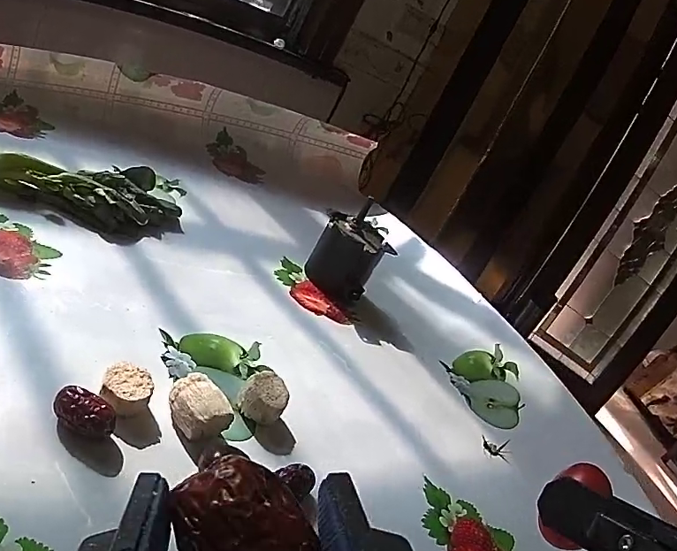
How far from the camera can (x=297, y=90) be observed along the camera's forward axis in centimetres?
139.7

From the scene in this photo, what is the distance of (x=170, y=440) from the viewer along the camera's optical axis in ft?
0.839

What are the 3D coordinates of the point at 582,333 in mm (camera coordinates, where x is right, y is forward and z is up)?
(1314, 2687, -269)

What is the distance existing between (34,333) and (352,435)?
0.203 m

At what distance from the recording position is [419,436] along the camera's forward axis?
0.371 m

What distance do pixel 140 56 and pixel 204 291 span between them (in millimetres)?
977

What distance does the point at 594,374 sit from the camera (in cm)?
270.7

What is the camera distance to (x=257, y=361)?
0.352 meters

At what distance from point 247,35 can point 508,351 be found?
1064mm

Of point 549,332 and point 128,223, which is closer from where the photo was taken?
point 128,223

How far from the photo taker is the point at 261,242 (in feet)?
1.683

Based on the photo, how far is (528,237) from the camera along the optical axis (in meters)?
1.662

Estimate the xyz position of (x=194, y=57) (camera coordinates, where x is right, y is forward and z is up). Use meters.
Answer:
(-0.324, 1.207, 0.535)

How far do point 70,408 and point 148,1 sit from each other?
122.4 cm

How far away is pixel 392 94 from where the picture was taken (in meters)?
1.540

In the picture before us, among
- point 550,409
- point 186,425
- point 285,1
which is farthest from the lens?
point 285,1

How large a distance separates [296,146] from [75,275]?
0.423 meters

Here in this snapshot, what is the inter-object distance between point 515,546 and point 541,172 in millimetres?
1374

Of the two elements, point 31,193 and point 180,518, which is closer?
point 180,518

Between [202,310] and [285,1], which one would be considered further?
[285,1]

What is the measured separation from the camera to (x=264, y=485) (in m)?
0.115

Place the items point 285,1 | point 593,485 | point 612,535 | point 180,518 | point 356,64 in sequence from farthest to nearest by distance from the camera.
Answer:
point 356,64 > point 285,1 > point 593,485 > point 612,535 > point 180,518

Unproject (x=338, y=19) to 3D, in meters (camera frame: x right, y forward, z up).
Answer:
(0.022, 1.334, 0.678)
